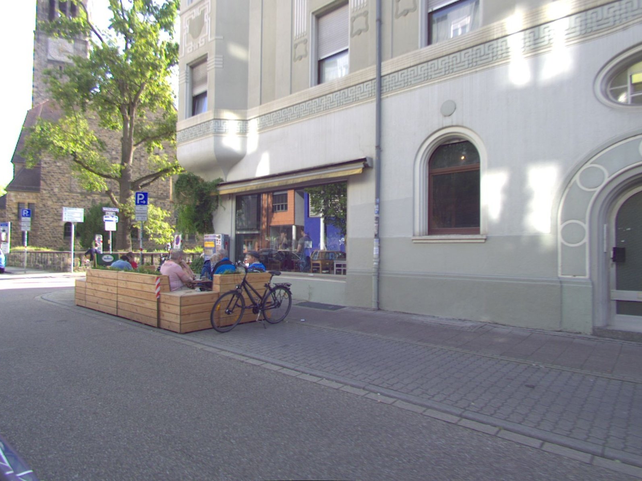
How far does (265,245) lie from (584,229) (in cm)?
792

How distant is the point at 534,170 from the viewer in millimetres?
6968

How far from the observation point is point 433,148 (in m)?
8.32

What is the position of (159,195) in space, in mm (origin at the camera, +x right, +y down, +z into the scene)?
(-17027, -4651, 41649)

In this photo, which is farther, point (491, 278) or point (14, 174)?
point (14, 174)

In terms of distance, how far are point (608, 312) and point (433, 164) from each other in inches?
159

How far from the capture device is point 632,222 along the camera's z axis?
6349 mm

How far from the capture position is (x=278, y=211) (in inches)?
676

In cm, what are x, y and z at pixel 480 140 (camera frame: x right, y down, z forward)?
(300, -185, 763)

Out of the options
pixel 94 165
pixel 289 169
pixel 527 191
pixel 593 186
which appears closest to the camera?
pixel 593 186

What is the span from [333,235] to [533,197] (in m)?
14.1

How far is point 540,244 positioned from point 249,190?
25.6ft

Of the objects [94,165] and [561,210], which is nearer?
[561,210]

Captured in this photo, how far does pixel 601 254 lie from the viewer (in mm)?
6397

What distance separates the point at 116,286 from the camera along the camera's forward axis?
8051 millimetres

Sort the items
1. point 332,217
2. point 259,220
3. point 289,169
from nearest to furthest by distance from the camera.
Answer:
point 289,169 → point 259,220 → point 332,217

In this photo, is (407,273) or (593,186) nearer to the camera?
(593,186)

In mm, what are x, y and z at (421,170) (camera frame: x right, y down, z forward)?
(2082, -1418, 8404)

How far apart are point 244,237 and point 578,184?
29.3 ft

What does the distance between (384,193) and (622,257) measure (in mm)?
4311

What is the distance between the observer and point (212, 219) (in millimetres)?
12900

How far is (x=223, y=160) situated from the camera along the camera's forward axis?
11963mm

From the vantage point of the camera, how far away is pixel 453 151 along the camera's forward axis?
10191 millimetres
